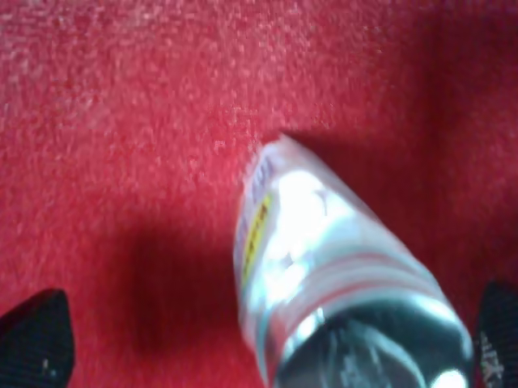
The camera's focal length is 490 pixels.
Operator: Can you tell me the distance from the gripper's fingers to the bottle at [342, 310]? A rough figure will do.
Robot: 2 in
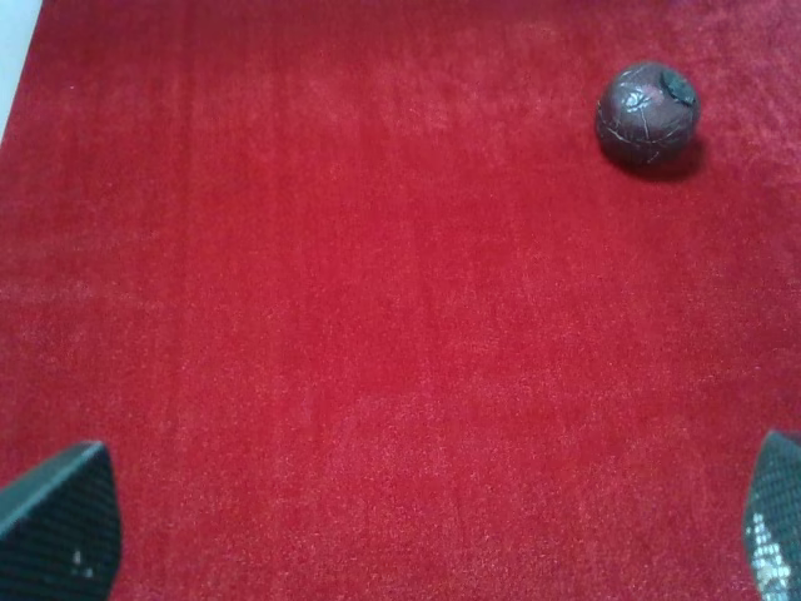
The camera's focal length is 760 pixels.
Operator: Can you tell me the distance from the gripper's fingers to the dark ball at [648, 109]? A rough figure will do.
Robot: 15 in
